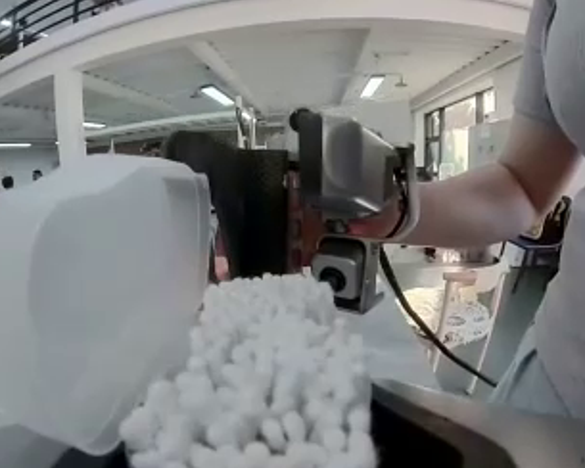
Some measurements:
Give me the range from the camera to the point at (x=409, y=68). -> 160.5 in
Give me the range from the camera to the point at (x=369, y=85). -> 162.0 in
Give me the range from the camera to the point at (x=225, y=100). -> 183.0 in
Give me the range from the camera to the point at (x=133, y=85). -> 163.0 in
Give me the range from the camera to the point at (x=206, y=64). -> 145.7 in
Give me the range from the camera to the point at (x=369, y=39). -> 109.2 in
